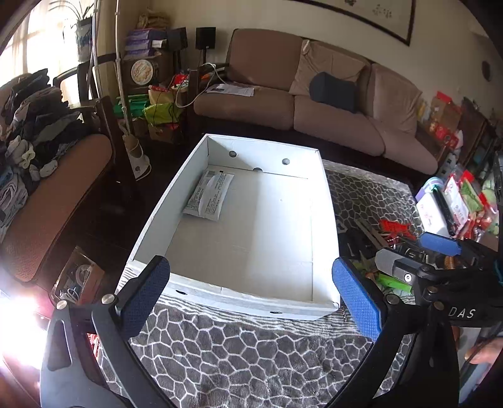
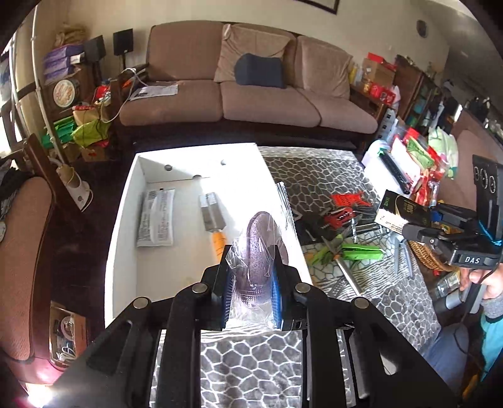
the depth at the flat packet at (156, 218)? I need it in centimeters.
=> About 39.1 cm.
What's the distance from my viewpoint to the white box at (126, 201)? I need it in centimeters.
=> About 33.1 cm.
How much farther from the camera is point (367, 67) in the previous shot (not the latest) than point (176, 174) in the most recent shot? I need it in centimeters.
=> 60.9 cm.
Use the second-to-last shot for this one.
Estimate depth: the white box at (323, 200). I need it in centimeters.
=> About 37.7 cm.
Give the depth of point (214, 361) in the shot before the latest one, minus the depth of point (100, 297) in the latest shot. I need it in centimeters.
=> -33.1 cm.
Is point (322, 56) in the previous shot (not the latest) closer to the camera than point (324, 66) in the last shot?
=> Yes.
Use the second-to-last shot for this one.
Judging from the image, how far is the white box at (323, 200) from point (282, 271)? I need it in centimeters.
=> About 16.4 cm.
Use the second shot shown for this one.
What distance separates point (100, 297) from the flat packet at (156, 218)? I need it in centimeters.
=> About 58.6 cm.
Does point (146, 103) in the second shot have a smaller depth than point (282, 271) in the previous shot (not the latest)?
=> No.
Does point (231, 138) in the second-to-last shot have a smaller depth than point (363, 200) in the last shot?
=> Yes.
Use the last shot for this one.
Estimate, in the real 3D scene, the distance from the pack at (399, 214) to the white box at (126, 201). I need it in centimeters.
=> About 44.3 cm.
